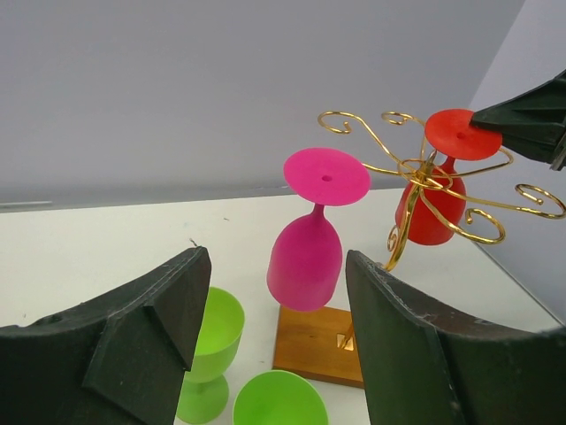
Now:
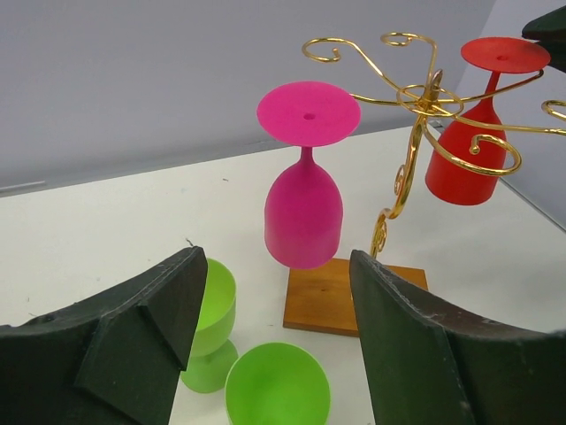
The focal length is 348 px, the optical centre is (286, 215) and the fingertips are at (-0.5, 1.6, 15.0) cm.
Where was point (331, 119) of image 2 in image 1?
[345, 184]
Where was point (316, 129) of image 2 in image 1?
[332, 190]
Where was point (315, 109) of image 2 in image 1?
[332, 173]
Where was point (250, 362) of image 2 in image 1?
[255, 390]
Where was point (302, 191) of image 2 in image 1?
[309, 240]
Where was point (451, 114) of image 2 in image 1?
[442, 187]
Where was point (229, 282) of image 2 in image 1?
[235, 311]
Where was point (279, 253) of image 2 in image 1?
[280, 293]
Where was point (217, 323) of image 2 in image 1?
[218, 352]
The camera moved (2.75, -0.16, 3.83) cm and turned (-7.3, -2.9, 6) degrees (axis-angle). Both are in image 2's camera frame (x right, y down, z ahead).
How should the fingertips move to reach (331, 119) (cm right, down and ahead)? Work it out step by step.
Match in image 1: (345, 184)
Lens distortion: small
With the camera's turn undone = (345, 184) rotated by (7.3, 2.9, -6) degrees = (359, 131)
Parallax in x = 359 - 331 = 28 px
Pixels from centre = 359 - 286 = 73 px
Depth = (focal length * move right - pixels from centre * move ahead) / parallax = (348 * 2.75 - 73 * 3.83) / 28 = (957 - 279.59) / 28 = 677.41 / 28 = 24.2 cm
Right of the camera = (x - centre x) * depth / focal length = (331 - 286) * 24.2 / 348 = 3.1 cm
Down from the camera = (y - centre y) * depth / focal length = (119 - 215) * 24.2 / 348 = -6.7 cm
Offset = (right, down, depth) - fingertips = (3.1, -6.7, 24.2) - (-0.5, 1.6, 15.0) = (3.6, -8.3, 9.2) cm
Between the fingers? no
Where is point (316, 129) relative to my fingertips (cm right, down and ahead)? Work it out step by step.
Match in image 1: (332, 190)
Lens distortion: small
With the camera's turn undone = (332, 190) rotated by (7.3, 2.9, -6) degrees = (346, 139)
Parallax in x = 346 - 316 = 30 px
Pixels from centre = 346 - 286 = 60 px
Depth = (focal length * move right - pixels from centre * move ahead) / parallax = (348 * 2.75 - 60 * 3.83) / 30 = (957 - 229.8) / 30 = 727.2 / 30 = 24.2 cm
Right of the camera = (x - centre x) * depth / focal length = (316 - 286) * 24.2 / 348 = 2.1 cm
Down from the camera = (y - centre y) * depth / focal length = (129 - 215) * 24.2 / 348 = -6.0 cm
Offset = (right, down, depth) - fingertips = (2.1, -6.0, 24.2) - (-0.5, 1.6, 15.0) = (2.6, -7.6, 9.2) cm
Between the fingers? no
